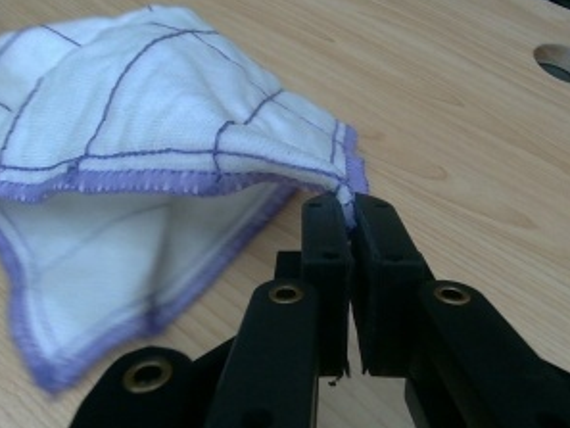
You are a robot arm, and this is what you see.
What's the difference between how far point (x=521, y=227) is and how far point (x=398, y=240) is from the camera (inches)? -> 4.9
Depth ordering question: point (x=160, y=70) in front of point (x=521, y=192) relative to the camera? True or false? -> true
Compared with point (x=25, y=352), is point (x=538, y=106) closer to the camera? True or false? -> false
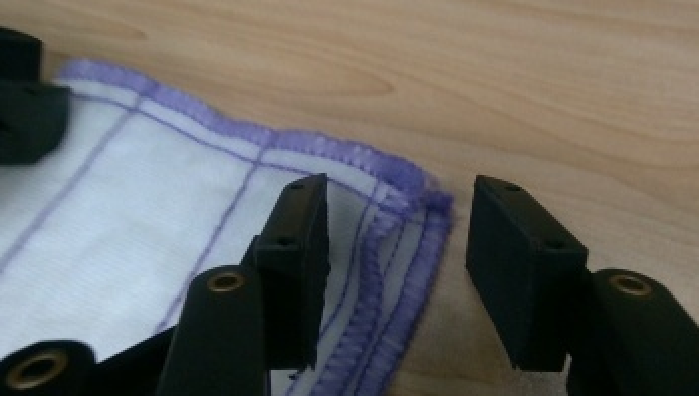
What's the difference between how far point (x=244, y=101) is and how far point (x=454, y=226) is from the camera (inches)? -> 1.1
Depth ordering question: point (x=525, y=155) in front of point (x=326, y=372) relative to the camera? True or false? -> false
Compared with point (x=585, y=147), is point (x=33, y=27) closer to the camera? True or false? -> false
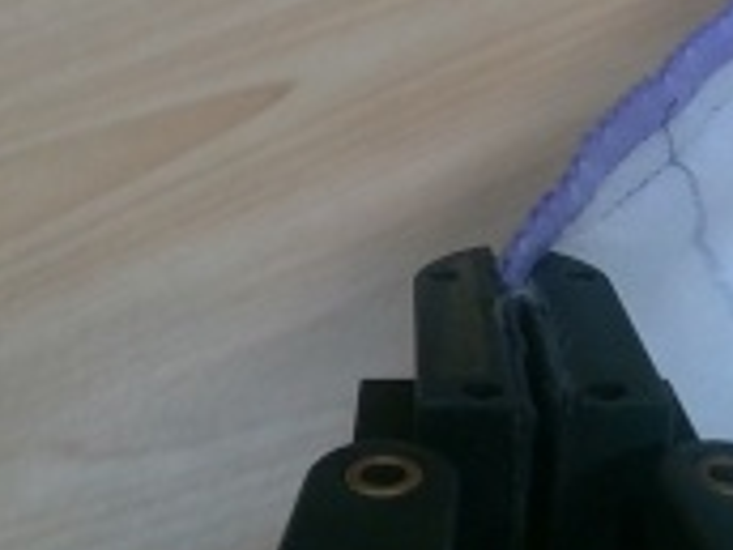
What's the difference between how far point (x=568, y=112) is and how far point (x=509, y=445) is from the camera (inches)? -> 3.3
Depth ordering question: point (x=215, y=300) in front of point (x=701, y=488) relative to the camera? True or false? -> false
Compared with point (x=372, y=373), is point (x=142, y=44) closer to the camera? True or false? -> false
